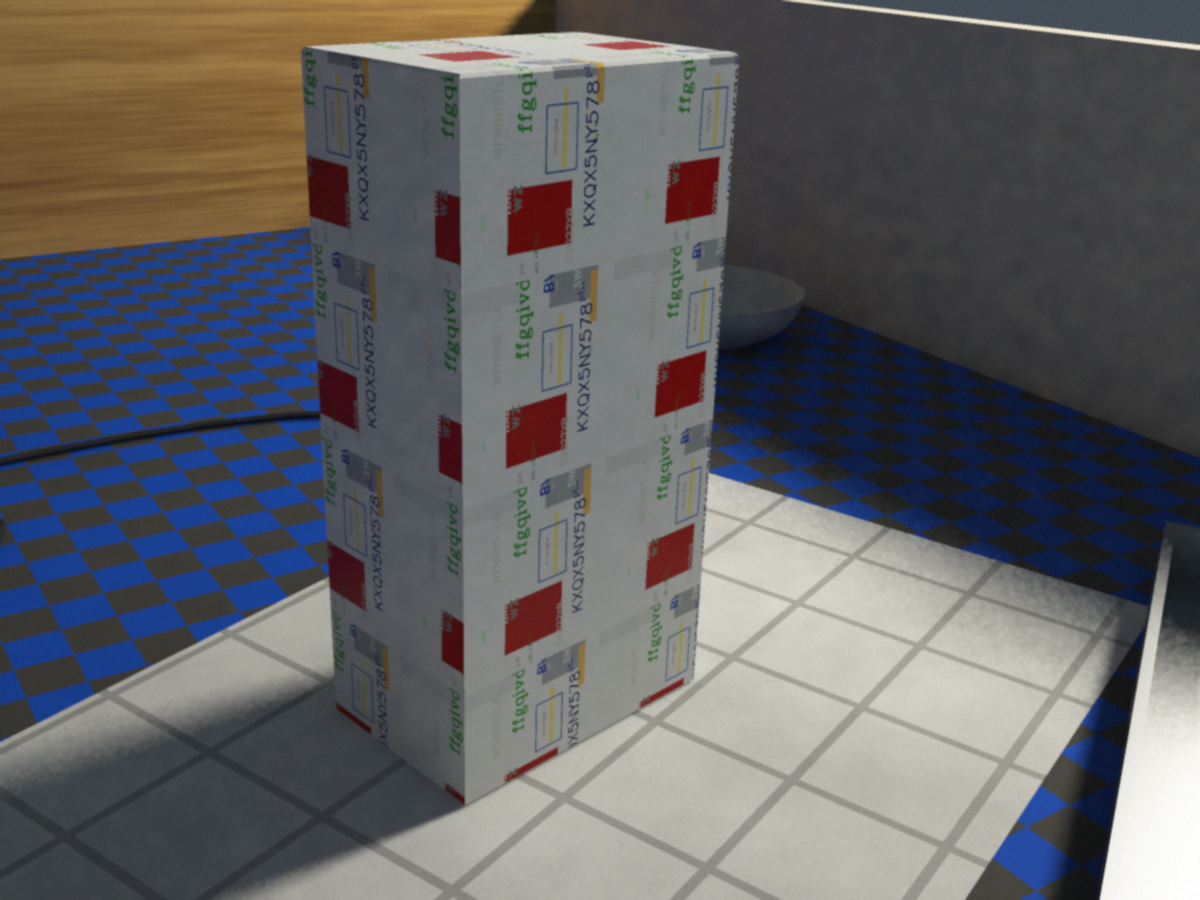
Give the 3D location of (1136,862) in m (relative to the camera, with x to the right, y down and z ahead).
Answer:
(0.131, 0.101, 0.318)

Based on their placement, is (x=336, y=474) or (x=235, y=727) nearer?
(x=336, y=474)

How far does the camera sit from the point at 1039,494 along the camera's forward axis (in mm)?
526

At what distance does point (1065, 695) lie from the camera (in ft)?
1.279

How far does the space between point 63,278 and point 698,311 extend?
0.550 metres

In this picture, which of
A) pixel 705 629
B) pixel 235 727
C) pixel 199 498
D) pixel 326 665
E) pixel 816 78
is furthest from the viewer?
pixel 816 78

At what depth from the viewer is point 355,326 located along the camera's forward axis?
31.2 centimetres

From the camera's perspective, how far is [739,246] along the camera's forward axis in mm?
825

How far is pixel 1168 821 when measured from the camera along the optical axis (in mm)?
332

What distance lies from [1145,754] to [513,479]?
0.195m

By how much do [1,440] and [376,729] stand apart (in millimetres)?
276

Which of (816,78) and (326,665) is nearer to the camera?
(326,665)

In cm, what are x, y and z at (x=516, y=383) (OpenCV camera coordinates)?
(-1.9, -1.5, 29.9)

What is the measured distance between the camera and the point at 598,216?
0.302m

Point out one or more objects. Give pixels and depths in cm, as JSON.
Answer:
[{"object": "box", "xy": [514, 381], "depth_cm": 29.9}]

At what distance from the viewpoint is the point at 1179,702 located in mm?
383

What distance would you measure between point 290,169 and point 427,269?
0.638 metres

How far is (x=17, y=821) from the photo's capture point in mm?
322
